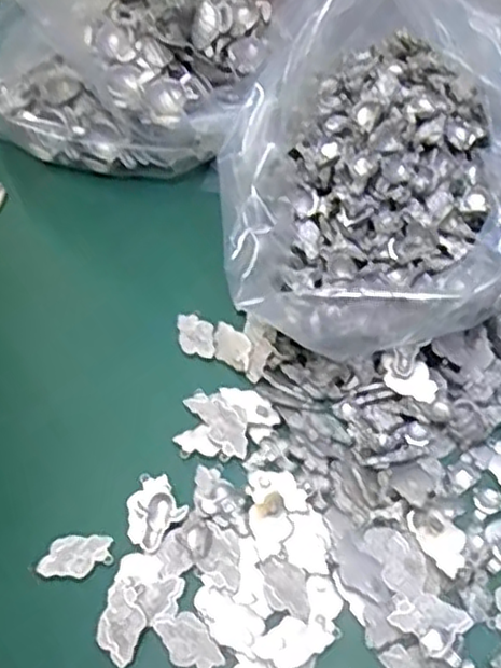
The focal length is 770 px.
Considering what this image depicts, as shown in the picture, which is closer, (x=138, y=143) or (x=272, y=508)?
(x=272, y=508)

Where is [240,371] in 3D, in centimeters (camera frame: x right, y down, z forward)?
(-0.6, 2.3, 47.4)

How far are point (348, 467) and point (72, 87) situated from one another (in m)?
0.346

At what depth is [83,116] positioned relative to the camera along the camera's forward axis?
0.559 meters

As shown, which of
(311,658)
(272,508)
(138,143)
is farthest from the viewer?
(138,143)

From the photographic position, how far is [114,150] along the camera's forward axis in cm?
55.4

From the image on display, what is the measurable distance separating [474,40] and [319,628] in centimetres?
30.8

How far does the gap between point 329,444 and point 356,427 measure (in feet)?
0.064

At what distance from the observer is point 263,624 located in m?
0.384

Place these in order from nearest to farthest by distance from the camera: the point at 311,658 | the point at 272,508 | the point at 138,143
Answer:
the point at 311,658 < the point at 272,508 < the point at 138,143

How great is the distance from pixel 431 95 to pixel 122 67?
24.0 centimetres

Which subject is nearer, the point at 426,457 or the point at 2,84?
the point at 426,457

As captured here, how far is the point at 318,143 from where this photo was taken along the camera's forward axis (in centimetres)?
42.5

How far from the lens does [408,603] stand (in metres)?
0.384

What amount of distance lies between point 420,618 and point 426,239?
0.191 meters

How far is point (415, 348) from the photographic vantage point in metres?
0.438

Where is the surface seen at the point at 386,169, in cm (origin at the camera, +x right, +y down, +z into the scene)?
(7.1, -8.6, 40.3)

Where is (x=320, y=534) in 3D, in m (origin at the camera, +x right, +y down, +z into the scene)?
(0.037, 0.107, 0.412)

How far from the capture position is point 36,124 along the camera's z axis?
1.749ft

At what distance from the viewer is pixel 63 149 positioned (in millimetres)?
558

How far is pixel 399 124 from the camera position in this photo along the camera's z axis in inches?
15.83

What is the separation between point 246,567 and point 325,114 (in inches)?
9.56

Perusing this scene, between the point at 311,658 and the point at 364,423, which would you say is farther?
the point at 364,423
